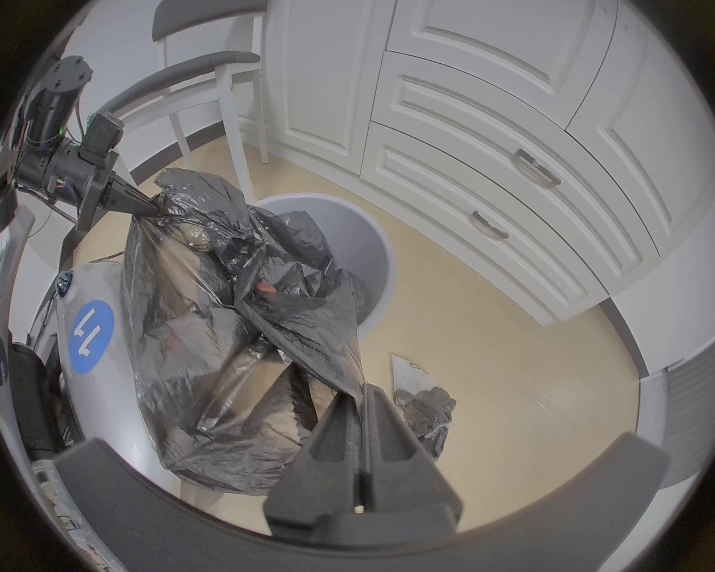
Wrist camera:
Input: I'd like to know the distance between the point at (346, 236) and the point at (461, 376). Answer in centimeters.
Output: 40.8 centimeters
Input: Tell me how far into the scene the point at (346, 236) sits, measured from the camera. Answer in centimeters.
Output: 27.9 centimeters
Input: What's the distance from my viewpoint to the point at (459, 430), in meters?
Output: 0.339 meters
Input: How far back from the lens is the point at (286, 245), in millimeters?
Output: 234 millimeters
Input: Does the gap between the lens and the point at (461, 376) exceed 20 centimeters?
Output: yes
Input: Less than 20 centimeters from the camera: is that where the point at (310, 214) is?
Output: no
